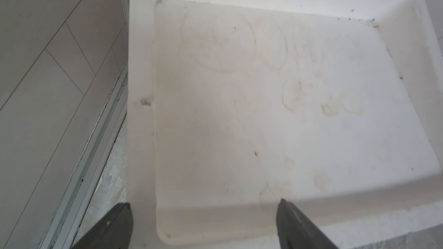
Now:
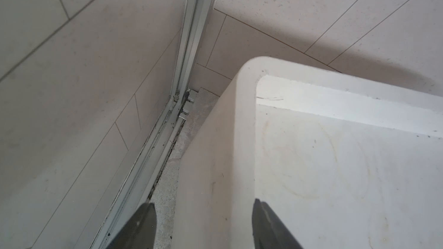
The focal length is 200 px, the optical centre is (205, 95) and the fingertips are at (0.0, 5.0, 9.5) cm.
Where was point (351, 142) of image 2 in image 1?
[271, 27]
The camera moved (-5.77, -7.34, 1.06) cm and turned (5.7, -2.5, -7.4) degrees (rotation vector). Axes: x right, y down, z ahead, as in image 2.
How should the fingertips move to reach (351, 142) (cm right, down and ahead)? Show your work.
Same point in image 1: (271, 27)
Lens distortion: small, but non-square pixels can throw off triangulation
Depth ≈ 16.5 cm
Right of the camera ≈ 12.1 cm
Down from the camera ≈ 3.7 cm
Offset = (right, down, depth) − fingertips = (12.1, 3.7, 16.5) − (0.0, 5.0, 9.5) = (12.1, -1.3, 7.0) cm
Between the fingers? no
